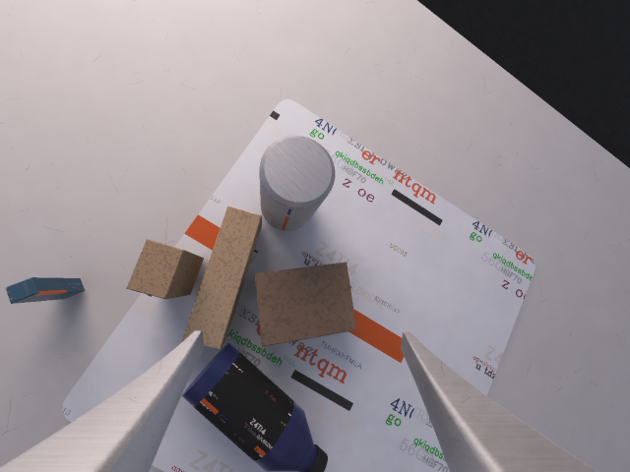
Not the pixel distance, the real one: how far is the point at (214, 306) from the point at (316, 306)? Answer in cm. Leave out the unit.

10.4

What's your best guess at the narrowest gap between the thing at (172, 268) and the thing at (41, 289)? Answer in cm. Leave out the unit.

7.7

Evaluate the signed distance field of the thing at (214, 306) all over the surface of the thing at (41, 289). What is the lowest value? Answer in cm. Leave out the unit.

12.3

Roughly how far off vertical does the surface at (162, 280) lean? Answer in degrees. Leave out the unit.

90

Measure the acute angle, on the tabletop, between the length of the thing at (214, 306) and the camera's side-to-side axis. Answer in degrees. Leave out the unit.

75

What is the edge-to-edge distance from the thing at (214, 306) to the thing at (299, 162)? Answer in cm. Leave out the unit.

0.7

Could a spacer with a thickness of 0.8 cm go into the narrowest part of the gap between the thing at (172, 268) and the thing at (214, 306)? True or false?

True.

